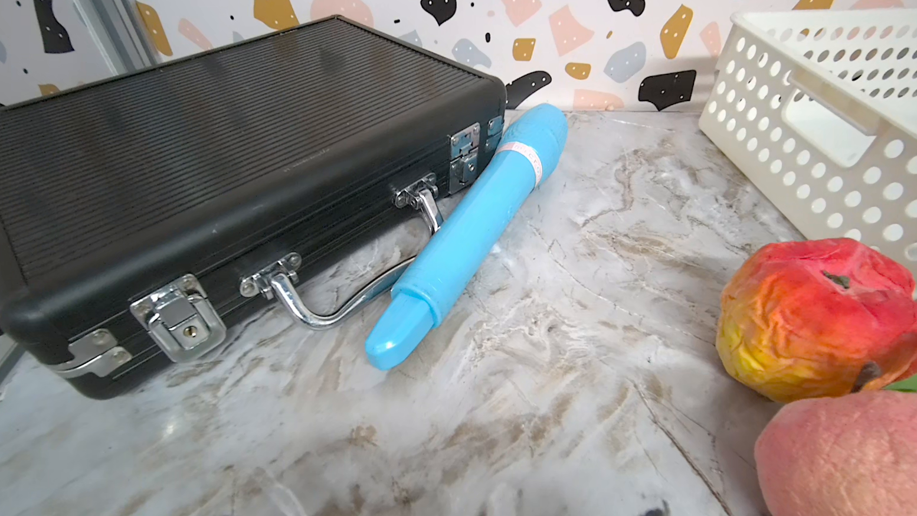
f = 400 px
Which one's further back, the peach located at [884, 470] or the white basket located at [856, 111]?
The white basket.
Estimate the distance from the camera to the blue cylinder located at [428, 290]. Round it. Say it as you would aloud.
Eight inches.
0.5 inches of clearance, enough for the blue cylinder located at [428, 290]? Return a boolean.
False
